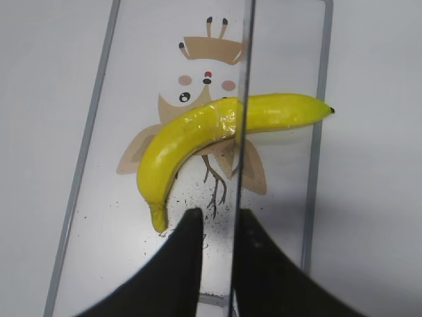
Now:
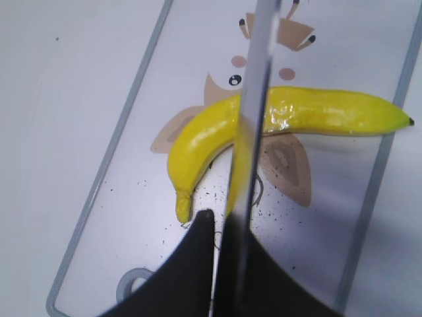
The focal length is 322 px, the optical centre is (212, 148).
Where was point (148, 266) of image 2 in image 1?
hidden
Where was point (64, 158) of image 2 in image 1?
[30, 197]
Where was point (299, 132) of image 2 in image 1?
[247, 133]
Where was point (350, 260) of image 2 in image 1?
[307, 232]
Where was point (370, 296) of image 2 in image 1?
[327, 258]
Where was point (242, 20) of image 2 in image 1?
[181, 44]
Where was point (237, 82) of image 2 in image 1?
[187, 98]
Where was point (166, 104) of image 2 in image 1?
[124, 127]
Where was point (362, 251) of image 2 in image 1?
[315, 223]
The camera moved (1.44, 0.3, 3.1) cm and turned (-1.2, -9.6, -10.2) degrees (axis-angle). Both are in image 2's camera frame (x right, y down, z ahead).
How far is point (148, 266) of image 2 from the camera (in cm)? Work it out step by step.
Same point in image 1: hidden, so can't triangulate
Estimated depth: about 26.3 cm
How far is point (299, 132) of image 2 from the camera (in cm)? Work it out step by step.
Same point in image 1: (247, 133)
Lens distortion: small
Without the rotation = (247, 133) rotated by (1.2, 9.6, 10.2) degrees = (306, 137)
Disparity in x = 306 - 299 = 7 px, too small to triangulate
Estimated depth: about 25.4 cm
